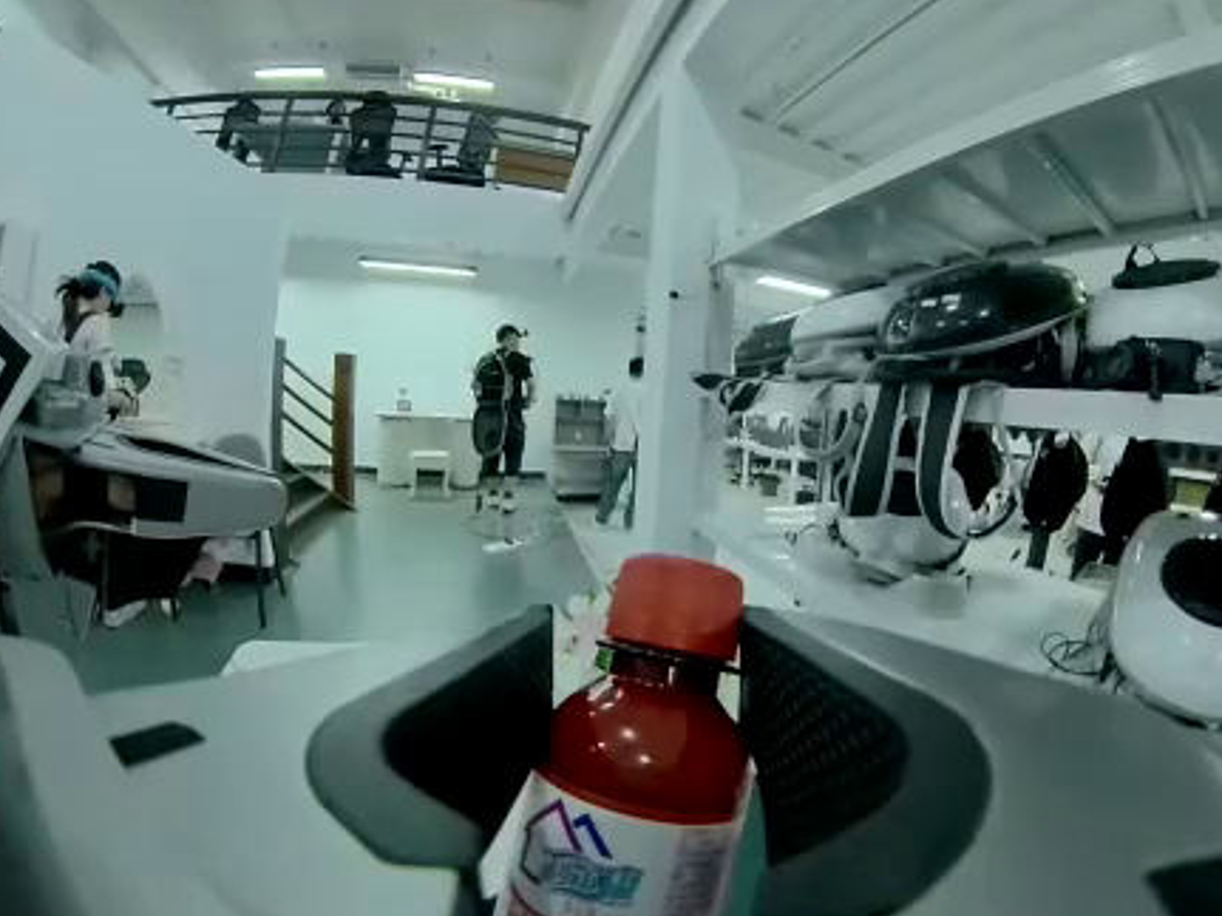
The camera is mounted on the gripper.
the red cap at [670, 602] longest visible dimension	2.8cm
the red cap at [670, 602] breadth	2.0cm
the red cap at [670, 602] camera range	8.9cm
